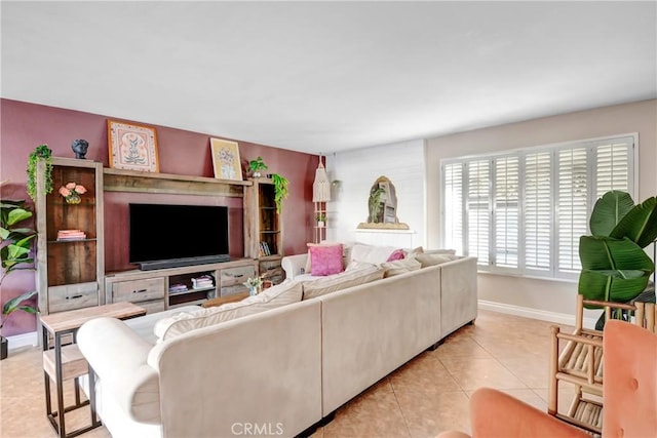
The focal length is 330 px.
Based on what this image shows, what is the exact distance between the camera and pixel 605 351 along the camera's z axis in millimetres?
1230

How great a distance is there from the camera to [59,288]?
321cm

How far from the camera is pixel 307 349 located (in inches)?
72.2

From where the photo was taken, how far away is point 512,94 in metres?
3.15

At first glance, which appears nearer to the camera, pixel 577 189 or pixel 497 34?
pixel 497 34

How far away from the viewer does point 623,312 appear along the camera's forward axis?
2211 millimetres

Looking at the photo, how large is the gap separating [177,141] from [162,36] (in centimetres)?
248

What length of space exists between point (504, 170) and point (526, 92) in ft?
4.28

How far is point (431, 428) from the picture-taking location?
6.53 feet

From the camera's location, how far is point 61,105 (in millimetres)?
3396

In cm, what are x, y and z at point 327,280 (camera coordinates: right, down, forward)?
(0, 40, 218)

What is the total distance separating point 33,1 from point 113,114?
2.09 m

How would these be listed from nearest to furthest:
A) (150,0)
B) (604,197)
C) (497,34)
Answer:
(150,0)
(497,34)
(604,197)

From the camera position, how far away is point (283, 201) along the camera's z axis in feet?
18.7

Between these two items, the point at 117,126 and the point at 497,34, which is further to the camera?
the point at 117,126

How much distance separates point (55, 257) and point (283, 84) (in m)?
2.91

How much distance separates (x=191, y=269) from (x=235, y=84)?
2.30m

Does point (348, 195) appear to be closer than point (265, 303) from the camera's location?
No

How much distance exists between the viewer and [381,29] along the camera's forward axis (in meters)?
2.03

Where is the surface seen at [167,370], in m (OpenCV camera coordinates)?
(-0.62, 0.59, 1.29)

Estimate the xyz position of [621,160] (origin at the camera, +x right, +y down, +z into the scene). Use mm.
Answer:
(3025, -604, 3455)

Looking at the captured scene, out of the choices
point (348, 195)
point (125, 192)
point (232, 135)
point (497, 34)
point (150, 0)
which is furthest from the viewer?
point (348, 195)

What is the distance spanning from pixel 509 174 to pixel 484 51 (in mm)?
2291
